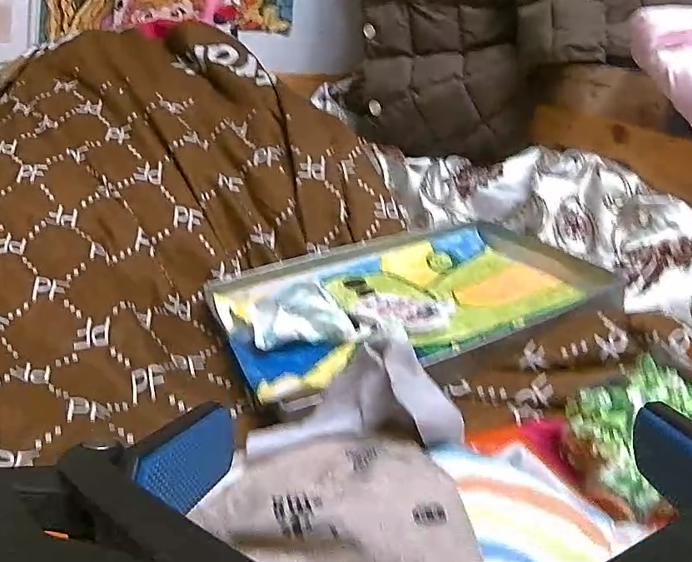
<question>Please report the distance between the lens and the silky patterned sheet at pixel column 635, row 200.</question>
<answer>About 28.0in.</answer>
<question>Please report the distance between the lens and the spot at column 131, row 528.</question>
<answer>About 2.9in.</answer>
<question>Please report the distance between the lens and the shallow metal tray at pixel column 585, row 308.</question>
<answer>About 20.6in.</answer>
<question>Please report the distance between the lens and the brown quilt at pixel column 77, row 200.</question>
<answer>About 24.8in.</answer>
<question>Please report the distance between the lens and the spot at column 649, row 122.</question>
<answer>About 29.5in.</answer>
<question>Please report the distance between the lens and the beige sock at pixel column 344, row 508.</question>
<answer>About 10.3in.</answer>
